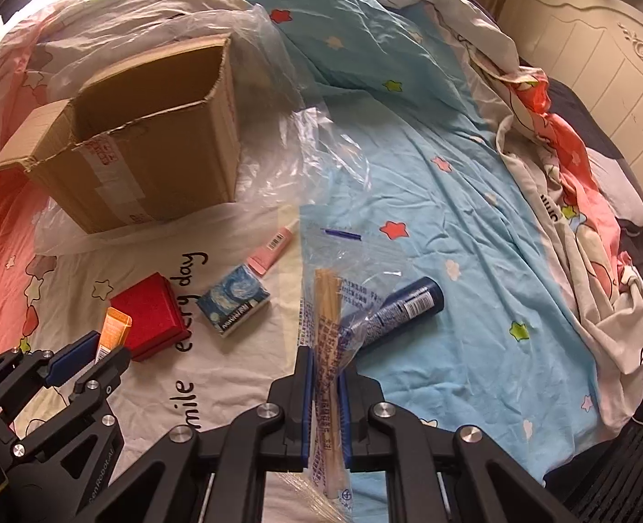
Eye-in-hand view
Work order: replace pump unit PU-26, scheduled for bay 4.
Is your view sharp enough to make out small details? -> Yes, the image is fairly sharp and evenly lit.
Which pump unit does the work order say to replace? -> Pump unit PU-26
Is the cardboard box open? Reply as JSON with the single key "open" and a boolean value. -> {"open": true}
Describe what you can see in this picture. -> Black gripper arms hold a clear plastic packet of thin wooden sticks above a bed with star-patterned bedding, where an open cardboard box, a red box, a dark blue cylindrical item and a few other small items lie.
Work out how far the pink tube located at (272,250) is from the camera's viewpoint. -> 300 mm
